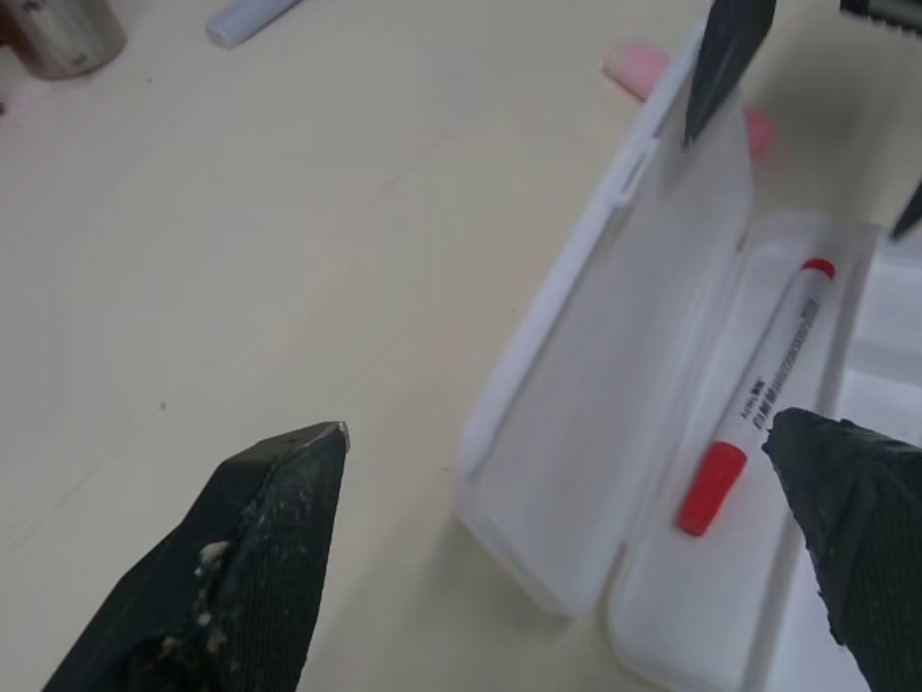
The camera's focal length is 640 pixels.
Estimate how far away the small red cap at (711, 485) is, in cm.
21.6
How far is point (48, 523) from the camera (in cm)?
23.9
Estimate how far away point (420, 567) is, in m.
0.209
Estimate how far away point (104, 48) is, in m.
0.424
